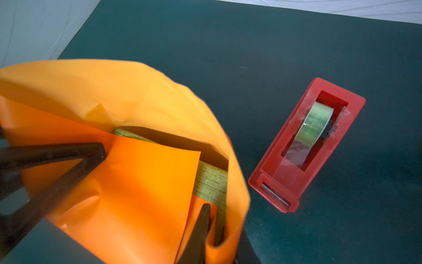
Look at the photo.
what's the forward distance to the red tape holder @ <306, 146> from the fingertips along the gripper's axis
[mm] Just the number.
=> 76
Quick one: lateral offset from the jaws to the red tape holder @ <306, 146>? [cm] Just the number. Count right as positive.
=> 10.1
